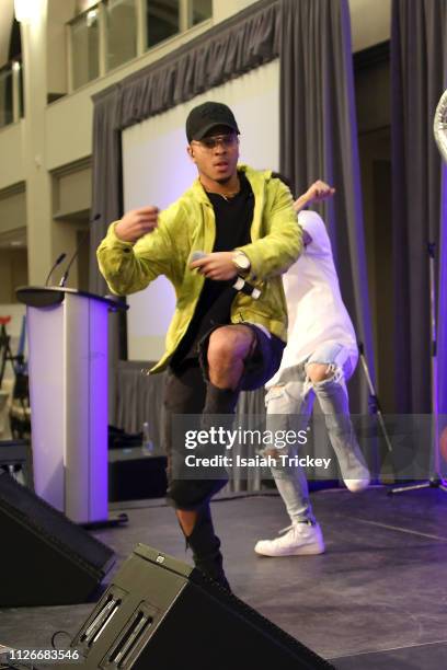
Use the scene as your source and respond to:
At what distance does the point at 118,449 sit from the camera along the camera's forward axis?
20.1ft

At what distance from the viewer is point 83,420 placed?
4.24 meters

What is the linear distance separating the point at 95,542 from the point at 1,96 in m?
10.2

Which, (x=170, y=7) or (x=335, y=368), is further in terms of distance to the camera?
(x=170, y=7)

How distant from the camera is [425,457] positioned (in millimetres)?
5285

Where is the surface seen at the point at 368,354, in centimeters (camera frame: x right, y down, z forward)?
(87, 12, 574)

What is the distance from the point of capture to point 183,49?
7746mm

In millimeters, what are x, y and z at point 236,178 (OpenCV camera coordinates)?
(36, -444, 2713)

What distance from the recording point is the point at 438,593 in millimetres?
2963

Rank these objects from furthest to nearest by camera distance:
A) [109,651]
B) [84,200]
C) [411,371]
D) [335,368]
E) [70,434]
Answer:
[84,200] → [411,371] → [70,434] → [335,368] → [109,651]

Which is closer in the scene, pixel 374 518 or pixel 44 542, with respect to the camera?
pixel 44 542

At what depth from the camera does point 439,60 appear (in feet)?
17.7

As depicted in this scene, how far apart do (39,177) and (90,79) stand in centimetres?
152

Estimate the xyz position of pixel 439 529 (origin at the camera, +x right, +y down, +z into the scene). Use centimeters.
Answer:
(92, 83, 406)

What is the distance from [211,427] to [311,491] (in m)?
3.02

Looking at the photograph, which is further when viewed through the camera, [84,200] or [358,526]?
[84,200]

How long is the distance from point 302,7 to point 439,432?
293 cm

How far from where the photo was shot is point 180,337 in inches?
104

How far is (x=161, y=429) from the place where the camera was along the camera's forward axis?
25.9 ft

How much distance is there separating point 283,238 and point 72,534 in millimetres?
1204

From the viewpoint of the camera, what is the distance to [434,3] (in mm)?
5359

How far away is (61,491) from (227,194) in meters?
2.00

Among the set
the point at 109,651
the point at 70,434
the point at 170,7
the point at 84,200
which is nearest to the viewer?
the point at 109,651
